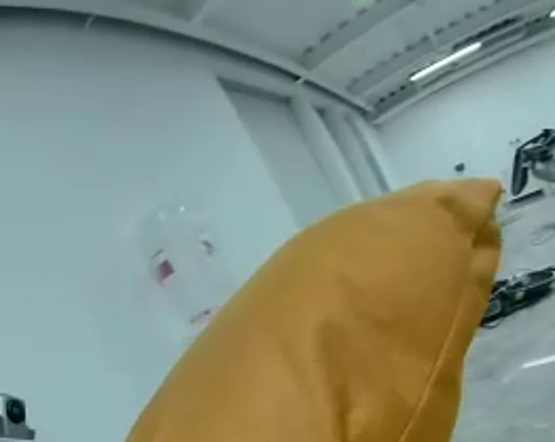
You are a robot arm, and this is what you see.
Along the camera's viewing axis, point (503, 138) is 17.1 feet out.
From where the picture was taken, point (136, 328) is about 3.7 feet away.
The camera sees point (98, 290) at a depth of 3.6 feet.
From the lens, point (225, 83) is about 9.9 feet away.
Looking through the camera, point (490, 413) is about 3.3 feet away.
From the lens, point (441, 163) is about 18.9 feet away.
